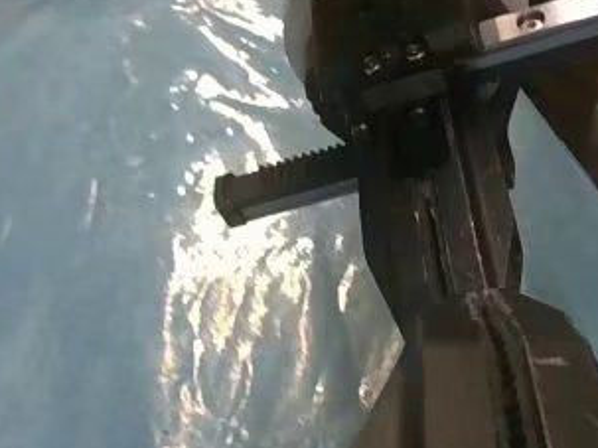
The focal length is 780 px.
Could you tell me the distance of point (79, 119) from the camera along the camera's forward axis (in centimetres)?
42.1

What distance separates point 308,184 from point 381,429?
12.6 cm

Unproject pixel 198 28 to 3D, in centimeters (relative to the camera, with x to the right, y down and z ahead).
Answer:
(-6.2, -12.3, 50.3)

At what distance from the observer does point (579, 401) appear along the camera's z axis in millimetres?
70

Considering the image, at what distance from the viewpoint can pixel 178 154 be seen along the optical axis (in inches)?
15.22

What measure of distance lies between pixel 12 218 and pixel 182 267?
0.291ft

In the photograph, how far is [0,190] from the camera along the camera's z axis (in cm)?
37.3

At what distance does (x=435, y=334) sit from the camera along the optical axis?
82mm

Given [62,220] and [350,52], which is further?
[62,220]

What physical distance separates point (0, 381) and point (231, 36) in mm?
277

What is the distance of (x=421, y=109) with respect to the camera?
17.5cm

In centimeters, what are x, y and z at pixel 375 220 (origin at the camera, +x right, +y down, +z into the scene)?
(1.7, -0.1, 16.6)

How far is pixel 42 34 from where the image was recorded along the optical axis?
20.10 inches

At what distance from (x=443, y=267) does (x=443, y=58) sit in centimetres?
4.7

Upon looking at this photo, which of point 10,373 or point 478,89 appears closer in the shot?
point 478,89

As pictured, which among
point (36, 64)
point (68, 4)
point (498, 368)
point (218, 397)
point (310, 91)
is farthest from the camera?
point (68, 4)

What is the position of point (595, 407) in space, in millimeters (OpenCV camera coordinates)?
(28, 17, 69)

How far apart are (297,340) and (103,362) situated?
68 millimetres

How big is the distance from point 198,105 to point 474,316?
35.4cm

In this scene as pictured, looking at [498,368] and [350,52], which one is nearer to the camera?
[498,368]

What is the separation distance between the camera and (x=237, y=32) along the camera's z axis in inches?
19.42

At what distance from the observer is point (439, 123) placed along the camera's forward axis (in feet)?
0.566

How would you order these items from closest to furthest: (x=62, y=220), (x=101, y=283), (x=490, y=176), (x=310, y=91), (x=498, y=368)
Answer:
(x=498, y=368) < (x=490, y=176) < (x=310, y=91) < (x=101, y=283) < (x=62, y=220)
